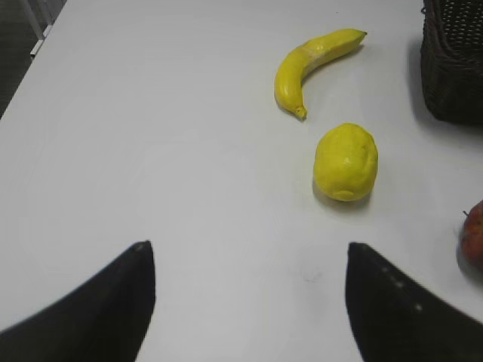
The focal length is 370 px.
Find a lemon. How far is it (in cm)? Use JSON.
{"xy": [346, 162], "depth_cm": 33.3}
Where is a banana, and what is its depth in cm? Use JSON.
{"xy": [311, 66], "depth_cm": 47.7}
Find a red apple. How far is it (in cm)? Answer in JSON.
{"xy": [473, 240], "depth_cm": 30.0}
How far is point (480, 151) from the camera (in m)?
0.399
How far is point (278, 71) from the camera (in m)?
0.471
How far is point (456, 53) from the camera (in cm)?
36.3
